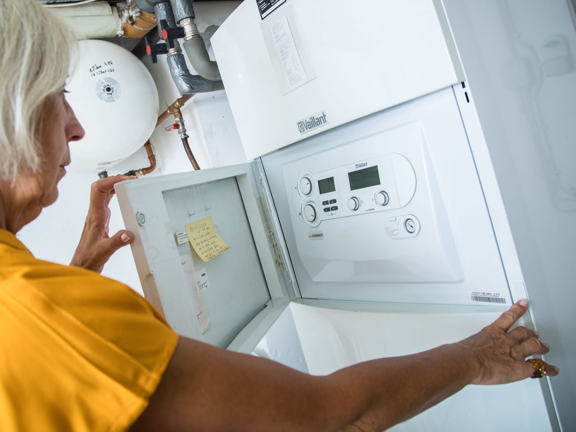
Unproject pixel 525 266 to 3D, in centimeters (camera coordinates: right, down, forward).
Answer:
(39, 8, 68)

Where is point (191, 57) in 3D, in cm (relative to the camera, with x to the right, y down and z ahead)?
(-30, -49, 128)

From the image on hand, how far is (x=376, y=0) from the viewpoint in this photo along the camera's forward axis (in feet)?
2.32

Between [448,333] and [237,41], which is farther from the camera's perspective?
[237,41]

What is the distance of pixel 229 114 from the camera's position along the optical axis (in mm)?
1598

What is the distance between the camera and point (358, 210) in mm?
860

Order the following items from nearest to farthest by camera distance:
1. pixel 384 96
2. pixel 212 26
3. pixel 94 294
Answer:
pixel 94 294
pixel 384 96
pixel 212 26

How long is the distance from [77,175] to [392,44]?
1436 millimetres

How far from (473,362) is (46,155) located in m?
0.69

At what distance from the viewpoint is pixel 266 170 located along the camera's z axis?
1056 mm

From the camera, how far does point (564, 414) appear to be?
2.35ft

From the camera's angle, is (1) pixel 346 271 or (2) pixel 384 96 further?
(1) pixel 346 271

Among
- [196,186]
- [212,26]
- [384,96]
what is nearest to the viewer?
[384,96]

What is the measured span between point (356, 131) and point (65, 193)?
1.32 meters

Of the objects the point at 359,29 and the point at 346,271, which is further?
the point at 346,271

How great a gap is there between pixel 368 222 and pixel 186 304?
40cm

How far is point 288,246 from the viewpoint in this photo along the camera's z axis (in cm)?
106

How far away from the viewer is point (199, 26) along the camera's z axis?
1.54m

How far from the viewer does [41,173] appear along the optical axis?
1.76 ft

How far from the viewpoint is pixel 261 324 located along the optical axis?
3.06 ft

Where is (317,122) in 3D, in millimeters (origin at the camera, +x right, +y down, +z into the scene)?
(62, -195, 855)

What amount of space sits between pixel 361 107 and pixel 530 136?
1.02ft

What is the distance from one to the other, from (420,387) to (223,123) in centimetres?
125
